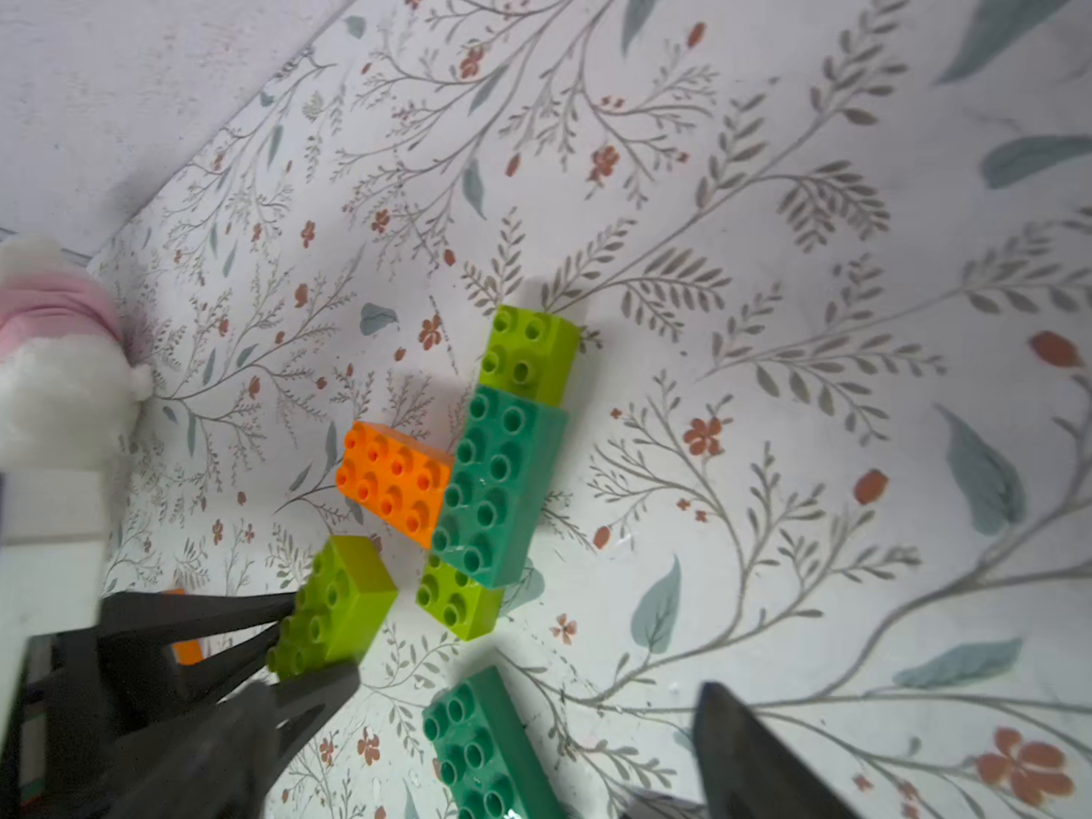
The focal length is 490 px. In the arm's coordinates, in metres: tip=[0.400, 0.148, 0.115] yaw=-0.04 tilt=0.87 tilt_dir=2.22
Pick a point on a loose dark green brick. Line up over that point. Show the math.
Loose dark green brick: pixel (496, 779)
Where the gripper would land: (662, 627)
Gap right in the image ≈ -0.062 m
Gap up in the image ≈ -0.058 m
Image right, in the arm's axes = (cos(yaw), sin(yaw)) = (cos(-0.04), sin(-0.04)) = (0.999, -0.040)
Image up, in the arm's axes = (-sin(yaw), cos(yaw)) = (0.040, 0.999)
Move = gap right * image right + gap up * image up = -0.062 * (0.999, -0.040) + (-0.058) * (0.040, 0.999) = (-0.064, -0.055) m
Goal = tip + move = (0.400, 0.148) + (-0.064, -0.055) = (0.336, 0.093) m
Distance to move = sqrt((-0.064)^2 + (-0.055)^2) = 0.084 m
Lined up to begin with (within 0.02 m)? 0.084 >= 0.02, so no
